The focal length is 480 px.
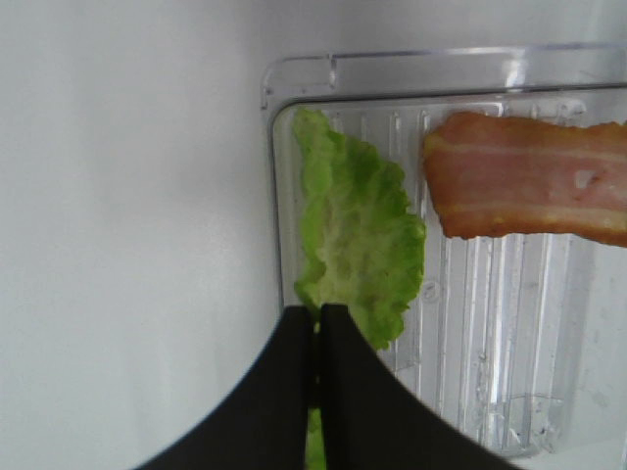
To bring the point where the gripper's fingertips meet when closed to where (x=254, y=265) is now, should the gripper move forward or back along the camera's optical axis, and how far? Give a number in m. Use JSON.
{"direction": "forward", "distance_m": 0.081}

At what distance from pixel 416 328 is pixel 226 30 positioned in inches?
5.80

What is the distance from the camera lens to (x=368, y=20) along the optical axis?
0.180 meters

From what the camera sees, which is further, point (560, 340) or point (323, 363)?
point (560, 340)

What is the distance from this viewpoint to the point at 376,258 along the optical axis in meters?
0.192

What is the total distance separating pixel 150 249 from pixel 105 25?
0.084 m

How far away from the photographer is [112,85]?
178mm

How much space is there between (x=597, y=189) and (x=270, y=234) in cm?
12.6

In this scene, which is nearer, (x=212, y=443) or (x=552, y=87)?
(x=212, y=443)

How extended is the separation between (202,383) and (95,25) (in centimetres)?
15.0

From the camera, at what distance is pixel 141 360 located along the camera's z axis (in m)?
0.208

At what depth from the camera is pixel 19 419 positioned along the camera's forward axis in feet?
0.687

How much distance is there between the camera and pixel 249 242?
0.653ft

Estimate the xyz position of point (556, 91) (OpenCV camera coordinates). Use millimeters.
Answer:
(96, -48, 191)

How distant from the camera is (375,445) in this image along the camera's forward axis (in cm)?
6.4

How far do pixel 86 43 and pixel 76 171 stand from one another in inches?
1.85

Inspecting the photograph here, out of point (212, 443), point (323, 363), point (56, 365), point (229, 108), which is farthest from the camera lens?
point (56, 365)

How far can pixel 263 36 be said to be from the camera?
17.8 cm

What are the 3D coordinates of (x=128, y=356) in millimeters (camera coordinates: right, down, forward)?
(-78, 61, 207)

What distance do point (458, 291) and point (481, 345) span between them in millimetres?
30

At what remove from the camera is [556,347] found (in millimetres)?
222

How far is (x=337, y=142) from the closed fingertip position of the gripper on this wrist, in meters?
0.086

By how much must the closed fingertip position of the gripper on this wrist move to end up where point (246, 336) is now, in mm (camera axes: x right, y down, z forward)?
(-28, 22, 89)

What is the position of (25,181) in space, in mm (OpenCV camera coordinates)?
(-107, -12, 184)

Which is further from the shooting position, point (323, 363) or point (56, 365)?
point (56, 365)

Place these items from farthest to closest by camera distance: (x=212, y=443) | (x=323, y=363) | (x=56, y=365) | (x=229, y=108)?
(x=56, y=365) → (x=229, y=108) → (x=323, y=363) → (x=212, y=443)

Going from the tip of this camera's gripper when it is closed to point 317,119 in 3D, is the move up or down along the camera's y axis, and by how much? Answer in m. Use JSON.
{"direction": "up", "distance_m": 0.067}
